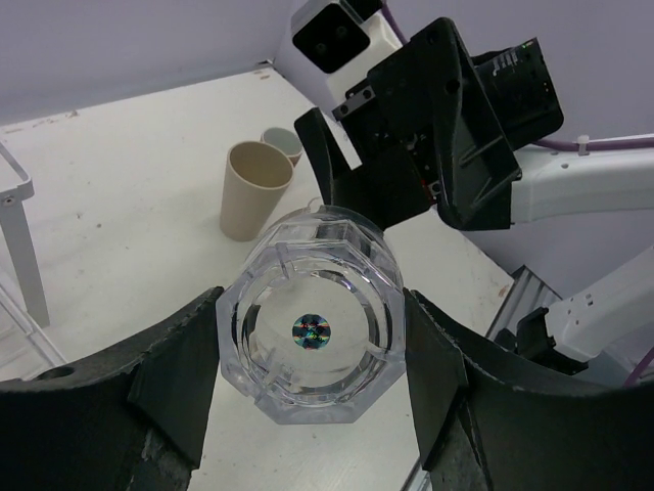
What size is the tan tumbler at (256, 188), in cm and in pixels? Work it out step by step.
Physical size ≈ 13.5 cm
Opposite edges: (250, 239), (262, 143)
Size in the image = √((262 − 250)² + (239 − 143)²) = 97 px
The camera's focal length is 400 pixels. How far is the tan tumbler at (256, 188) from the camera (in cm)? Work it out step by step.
Depth = focal length × physical size / size in the image = 400 × 13.5 / 97 = 55.7 cm
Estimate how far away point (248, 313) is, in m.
0.137
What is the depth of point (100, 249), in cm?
49.4
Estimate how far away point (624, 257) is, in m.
0.705
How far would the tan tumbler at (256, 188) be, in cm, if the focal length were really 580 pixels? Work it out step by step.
Depth = focal length × physical size / size in the image = 580 × 13.5 / 97 = 80.7 cm
